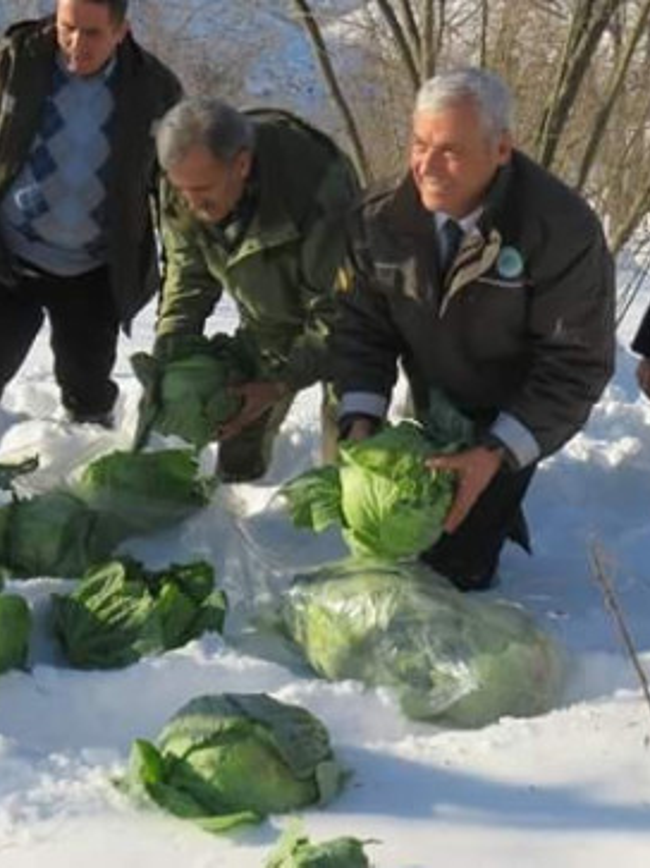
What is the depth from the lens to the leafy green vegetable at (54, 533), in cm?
352.4
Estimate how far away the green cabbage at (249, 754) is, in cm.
244.7
